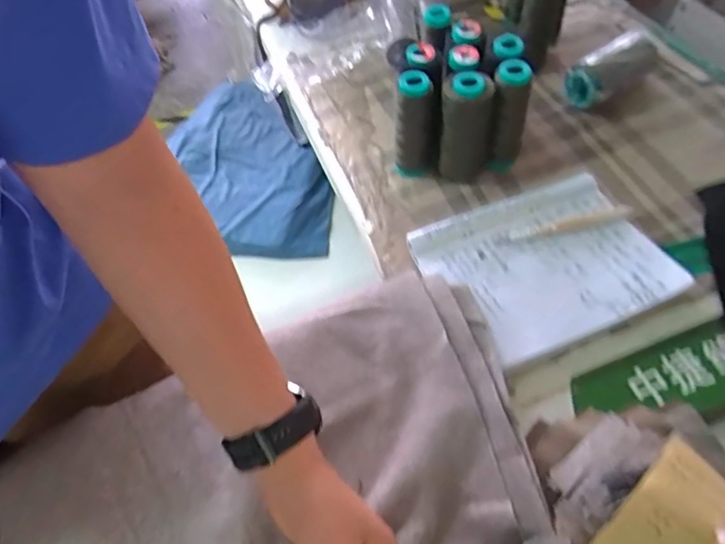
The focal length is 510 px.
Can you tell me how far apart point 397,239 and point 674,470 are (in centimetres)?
30.3

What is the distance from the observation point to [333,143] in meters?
0.620

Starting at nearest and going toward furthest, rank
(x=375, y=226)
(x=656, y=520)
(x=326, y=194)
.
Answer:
(x=656, y=520) < (x=375, y=226) < (x=326, y=194)

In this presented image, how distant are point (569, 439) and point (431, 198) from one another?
28.3 centimetres

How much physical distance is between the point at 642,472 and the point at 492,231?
0.253 meters

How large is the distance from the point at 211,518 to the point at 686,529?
1.053 ft

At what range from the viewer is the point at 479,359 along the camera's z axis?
1.396 feet

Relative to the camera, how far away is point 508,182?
561mm

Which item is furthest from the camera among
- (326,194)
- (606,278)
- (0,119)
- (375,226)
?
(326,194)

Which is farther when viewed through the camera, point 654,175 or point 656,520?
point 654,175

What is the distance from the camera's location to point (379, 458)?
0.402 metres

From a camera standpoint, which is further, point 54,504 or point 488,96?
point 488,96

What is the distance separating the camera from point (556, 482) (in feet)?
1.171

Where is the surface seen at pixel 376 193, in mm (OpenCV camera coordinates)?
(16, -87, 566)

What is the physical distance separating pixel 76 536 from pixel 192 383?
0.581 feet

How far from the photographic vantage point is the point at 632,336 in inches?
17.75

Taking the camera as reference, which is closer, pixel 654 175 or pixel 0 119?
pixel 0 119

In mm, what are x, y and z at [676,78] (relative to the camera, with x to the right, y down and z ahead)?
(405, -249, 655)

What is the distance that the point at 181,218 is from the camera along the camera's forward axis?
30.7 cm

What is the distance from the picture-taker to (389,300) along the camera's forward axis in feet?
1.554

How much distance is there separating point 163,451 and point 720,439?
45.3 cm

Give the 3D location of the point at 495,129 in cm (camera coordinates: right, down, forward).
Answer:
(13.5, -14.5, 51.5)

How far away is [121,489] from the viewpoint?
1.309 feet
